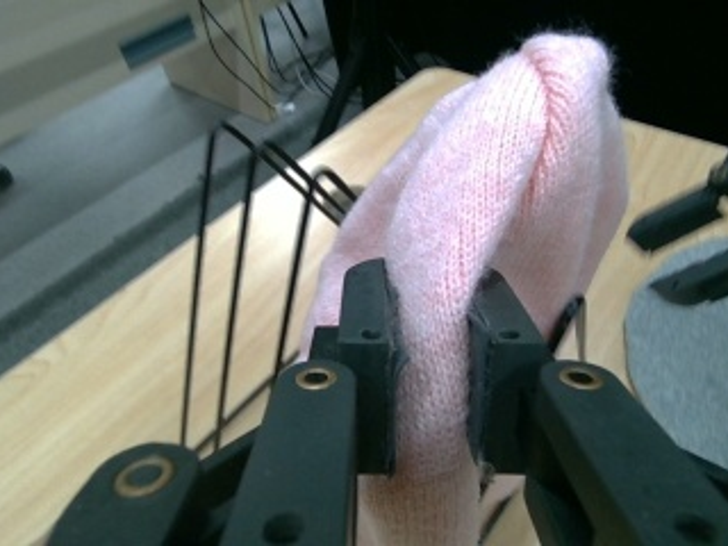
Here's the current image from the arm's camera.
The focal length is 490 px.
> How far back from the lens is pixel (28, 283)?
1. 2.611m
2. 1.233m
2
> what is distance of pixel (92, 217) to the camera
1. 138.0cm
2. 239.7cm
1
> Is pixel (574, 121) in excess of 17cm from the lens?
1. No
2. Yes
1
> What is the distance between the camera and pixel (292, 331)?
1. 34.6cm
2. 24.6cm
1
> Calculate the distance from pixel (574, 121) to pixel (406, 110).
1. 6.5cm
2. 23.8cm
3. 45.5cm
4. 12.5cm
3
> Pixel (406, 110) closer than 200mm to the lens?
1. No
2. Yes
1
